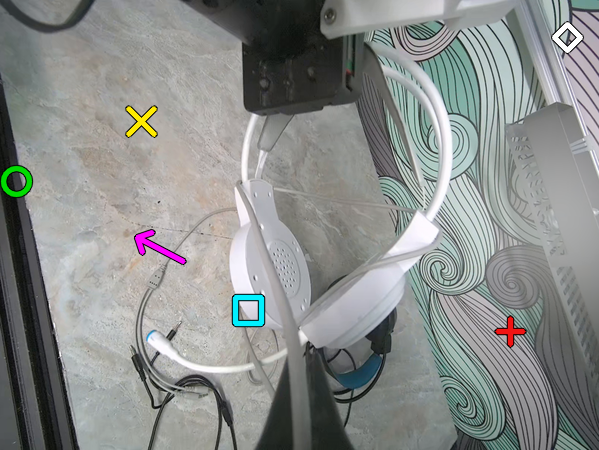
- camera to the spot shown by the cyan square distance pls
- The image puts the spot shown by the cyan square at a depth of 206 millimeters.
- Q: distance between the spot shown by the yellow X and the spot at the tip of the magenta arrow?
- The estimated distance from the spot at the tip of the magenta arrow to the spot shown by the yellow X is 183 millimeters.
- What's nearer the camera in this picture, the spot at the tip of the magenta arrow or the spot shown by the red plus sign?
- Of the spot at the tip of the magenta arrow and the spot shown by the red plus sign, nearest the camera position is the spot at the tip of the magenta arrow.
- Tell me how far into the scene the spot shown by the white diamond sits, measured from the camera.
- From the look of it, the spot shown by the white diamond is 410 millimeters from the camera.
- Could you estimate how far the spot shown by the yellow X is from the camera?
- The camera sees the spot shown by the yellow X at a depth of 422 millimeters.
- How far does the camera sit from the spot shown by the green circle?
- The distance between the lens and the spot shown by the green circle is 331 millimeters.
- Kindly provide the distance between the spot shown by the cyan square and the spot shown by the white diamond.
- The Euclidean distance from the spot shown by the cyan square to the spot shown by the white diamond measures 638 millimeters.
